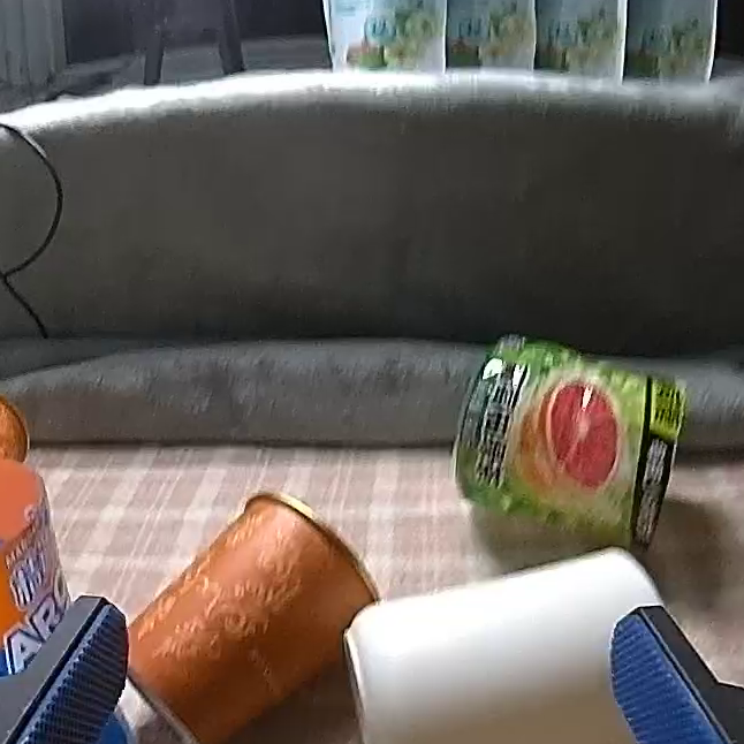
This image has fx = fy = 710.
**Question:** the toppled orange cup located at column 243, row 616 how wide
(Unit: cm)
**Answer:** 6.1 centimeters

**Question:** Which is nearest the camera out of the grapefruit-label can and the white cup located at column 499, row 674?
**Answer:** the white cup

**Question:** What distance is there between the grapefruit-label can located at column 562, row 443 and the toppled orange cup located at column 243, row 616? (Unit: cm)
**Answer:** 15.1 centimeters

